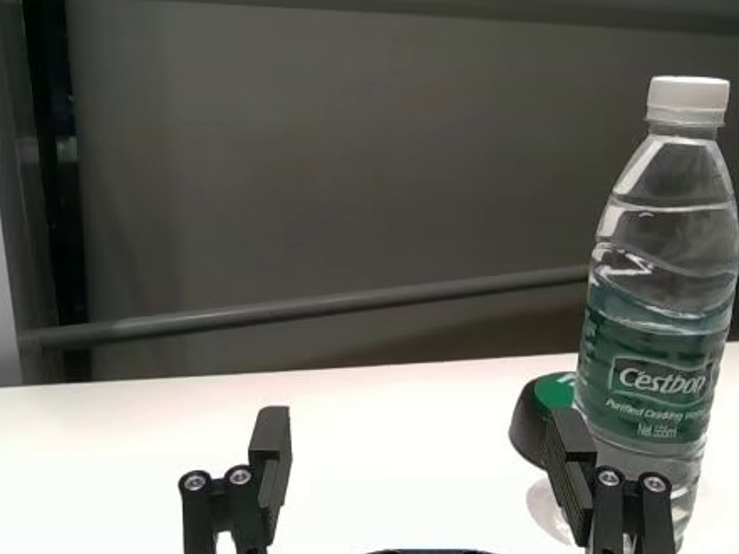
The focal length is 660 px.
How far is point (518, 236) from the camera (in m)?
1.058
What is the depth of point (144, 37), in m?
0.784
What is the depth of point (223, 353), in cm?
94.3
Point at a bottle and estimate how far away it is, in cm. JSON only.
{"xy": [667, 236], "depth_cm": 27.8}
